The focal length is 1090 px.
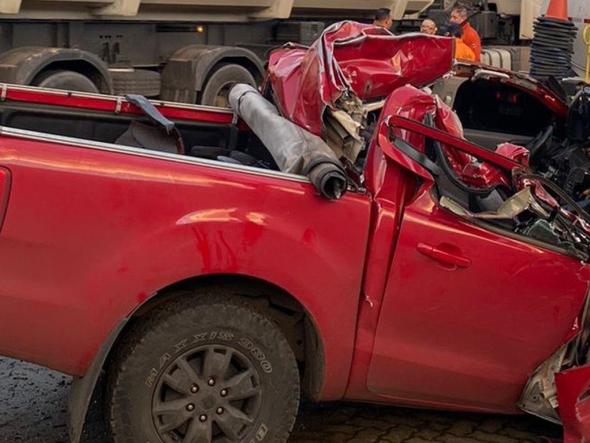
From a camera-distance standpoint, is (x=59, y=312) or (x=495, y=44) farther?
(x=495, y=44)

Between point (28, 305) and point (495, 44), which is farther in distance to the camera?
point (495, 44)

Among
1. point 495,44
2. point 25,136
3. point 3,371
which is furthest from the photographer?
point 495,44

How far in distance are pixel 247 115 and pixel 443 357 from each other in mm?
1599

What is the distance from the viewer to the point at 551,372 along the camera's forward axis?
441 centimetres

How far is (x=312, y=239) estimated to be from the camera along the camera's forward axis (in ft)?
13.1

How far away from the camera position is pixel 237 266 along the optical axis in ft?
12.7

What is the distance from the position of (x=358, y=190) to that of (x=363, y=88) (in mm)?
940

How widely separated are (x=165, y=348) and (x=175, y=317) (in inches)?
4.4

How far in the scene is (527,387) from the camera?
14.6 ft

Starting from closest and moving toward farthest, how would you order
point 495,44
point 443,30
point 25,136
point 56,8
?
point 25,136 < point 56,8 < point 443,30 < point 495,44

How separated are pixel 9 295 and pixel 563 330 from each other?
6.99ft

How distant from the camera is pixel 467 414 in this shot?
196 inches

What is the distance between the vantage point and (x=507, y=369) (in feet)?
14.3

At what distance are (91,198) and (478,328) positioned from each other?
158cm

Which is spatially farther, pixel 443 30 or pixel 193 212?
pixel 443 30

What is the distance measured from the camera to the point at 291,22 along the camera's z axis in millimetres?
14125

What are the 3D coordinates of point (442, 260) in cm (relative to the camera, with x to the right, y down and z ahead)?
(56, 15, 415)

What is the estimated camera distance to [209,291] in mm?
3990

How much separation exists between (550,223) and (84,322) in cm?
184

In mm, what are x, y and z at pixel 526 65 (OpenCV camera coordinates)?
(3614, -2427, 16761)

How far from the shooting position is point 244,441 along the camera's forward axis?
4.06m

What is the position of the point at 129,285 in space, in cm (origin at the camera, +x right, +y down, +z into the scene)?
(-57, 22, 380)
